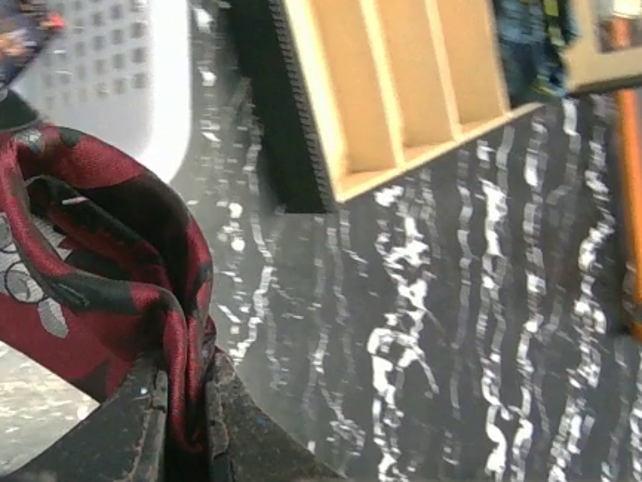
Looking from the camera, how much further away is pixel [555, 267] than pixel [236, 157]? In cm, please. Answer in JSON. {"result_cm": 24.2}
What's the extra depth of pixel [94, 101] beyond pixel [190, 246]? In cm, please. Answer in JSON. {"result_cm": 14.5}
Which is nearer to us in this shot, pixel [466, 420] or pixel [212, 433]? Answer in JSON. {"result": "pixel [212, 433]"}
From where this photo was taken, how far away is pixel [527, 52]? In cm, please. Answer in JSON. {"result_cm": 48.7}
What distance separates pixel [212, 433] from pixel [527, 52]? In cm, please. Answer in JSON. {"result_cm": 45.4}
